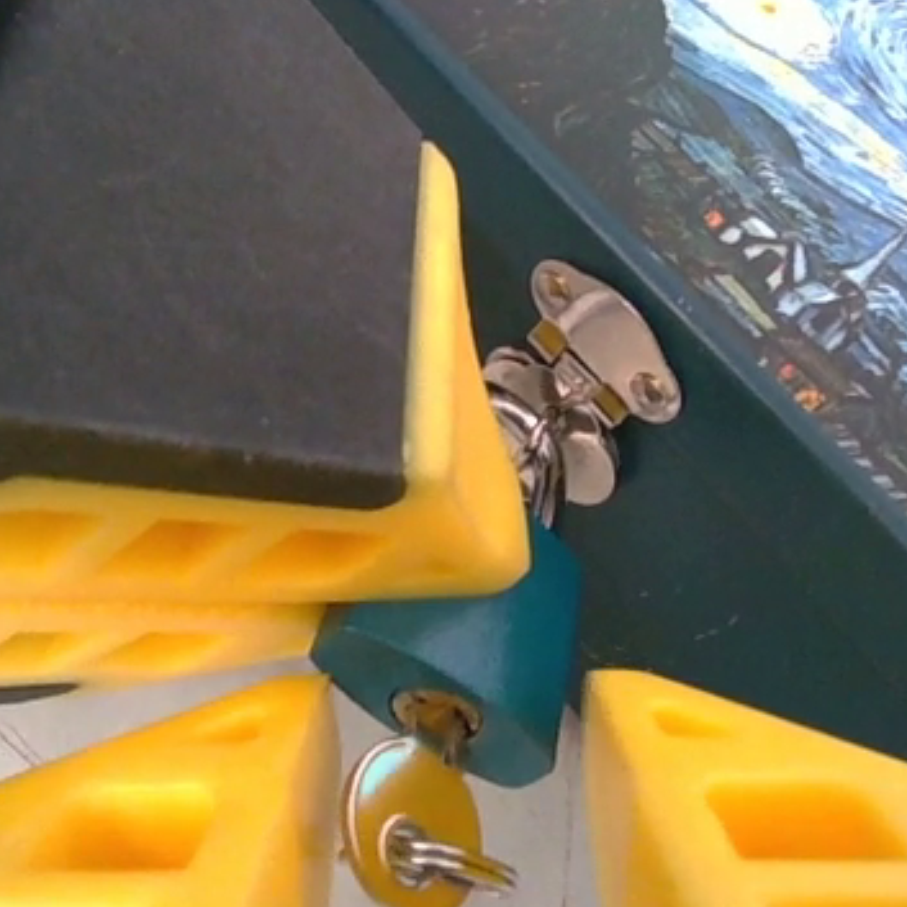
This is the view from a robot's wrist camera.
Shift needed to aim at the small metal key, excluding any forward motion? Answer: Shift 0.6 cm to the left and 0.4 cm down.
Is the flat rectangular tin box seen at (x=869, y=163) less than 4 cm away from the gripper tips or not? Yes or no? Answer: no
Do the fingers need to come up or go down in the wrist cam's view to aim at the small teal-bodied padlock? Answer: Should be up.
